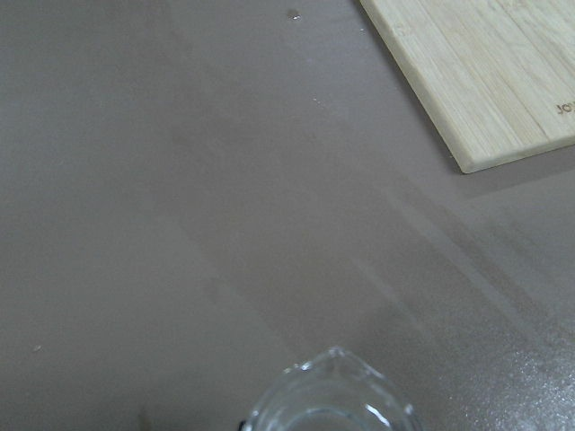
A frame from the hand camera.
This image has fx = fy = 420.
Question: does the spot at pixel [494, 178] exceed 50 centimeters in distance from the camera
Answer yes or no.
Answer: no

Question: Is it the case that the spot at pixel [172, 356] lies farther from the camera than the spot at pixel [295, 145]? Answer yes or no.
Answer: no

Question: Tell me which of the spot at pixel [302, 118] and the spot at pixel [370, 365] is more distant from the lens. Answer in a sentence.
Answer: The spot at pixel [302, 118] is further.

